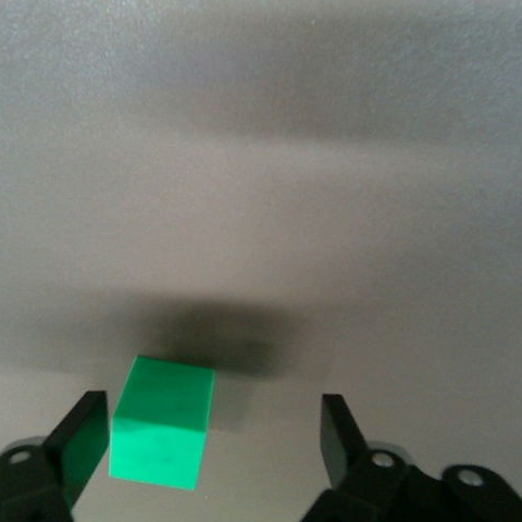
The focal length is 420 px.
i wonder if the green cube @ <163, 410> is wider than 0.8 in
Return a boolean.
True
